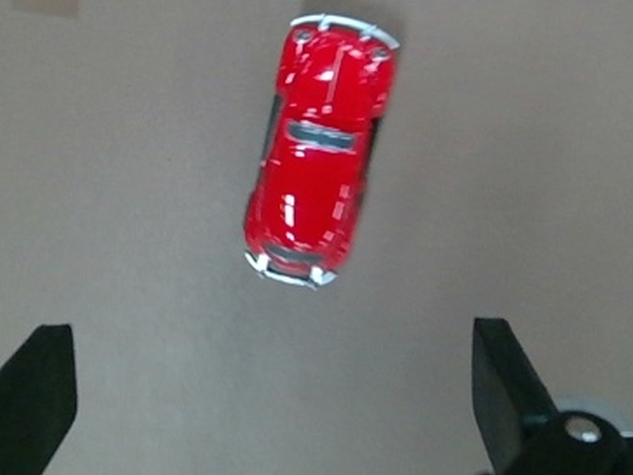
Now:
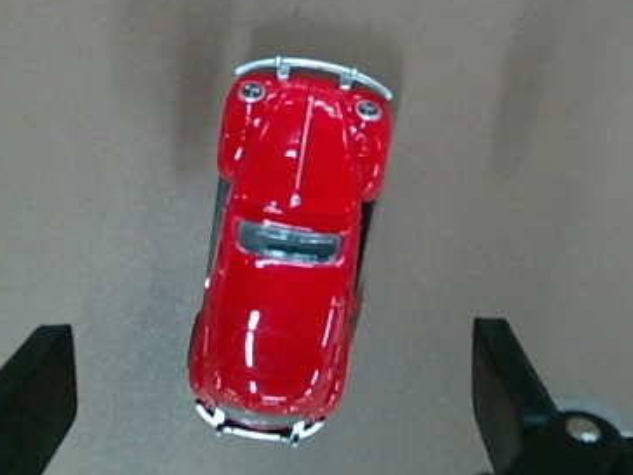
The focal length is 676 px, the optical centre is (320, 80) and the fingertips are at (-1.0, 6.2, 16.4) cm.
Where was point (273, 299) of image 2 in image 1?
[306, 175]
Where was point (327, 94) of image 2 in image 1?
[354, 42]
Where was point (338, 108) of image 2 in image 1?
[360, 51]
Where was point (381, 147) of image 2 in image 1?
[388, 80]
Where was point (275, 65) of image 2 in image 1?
[319, 20]
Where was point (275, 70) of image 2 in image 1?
[318, 23]
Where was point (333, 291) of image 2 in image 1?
[347, 172]
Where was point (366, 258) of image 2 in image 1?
[371, 162]
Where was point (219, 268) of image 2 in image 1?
[272, 157]
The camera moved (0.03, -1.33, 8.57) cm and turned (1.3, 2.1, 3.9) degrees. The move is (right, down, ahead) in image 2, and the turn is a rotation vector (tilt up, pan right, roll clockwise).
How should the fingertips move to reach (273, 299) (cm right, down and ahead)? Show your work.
Match in image 1: (306, 175)
Lens distortion: small
With the camera's turn undone = (306, 175) rotated by (-1.3, -2.1, -3.9) degrees = (288, 192)
Shift in y = 192 - 299 = -107 px
Pixels from centre = 192 - 80 = 112 px
Depth = (focal length * move down - pixels from centre * move ahead) / shift = (676 * (-1.33) - 112 * 8.57) / (-107) = (-899.08 - 959.84) / (-107) = -1858.92 / (-107) = 17.4 cm
Right of the camera = (x - centre x) * depth / focal length = (273 - 320) * 17.4 / 676 = -1.2 cm
Down from the camera = (y - centre y) * depth / focal length = (299 - 80) * 17.4 / 676 = 5.6 cm
Offset = (right, down, depth) - fingertips = (-1.2, 5.6, 17.4) - (-1.0, 6.2, 16.4) = (-0.2, -0.6, 1.0) cm
Between the fingers? maybe
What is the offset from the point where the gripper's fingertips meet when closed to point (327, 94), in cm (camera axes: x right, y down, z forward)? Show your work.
Match in image 1: (354, 42)
Lens distortion: small
With the camera's turn undone = (354, 42) rotated by (-1.3, -2.1, -3.9) degrees = (327, 56)
Shift in y = 56 - 94 = -38 px
Pixels from centre = 56 - 80 = -24 px
Depth = (focal length * move down - pixels from centre * move ahead) / shift = (676 * (-1.33) - (-24) * 8.57) / (-38) = (-899.08 - (-205.68)) / (-38) = -693.4 / (-38) = 18.2 cm
Right of the camera = (x - centre x) * depth / focal length = (327 - 320) * 18.2 / 676 = 0.2 cm
Down from the camera = (y - centre y) * depth / focal length = (94 - 80) * 18.2 / 676 = 0.4 cm
Offset = (right, down, depth) - fingertips = (0.2, 0.4, 18.2) - (-1.0, 6.2, 16.4) = (1.2, -5.8, 1.8) cm
Between the fingers? no
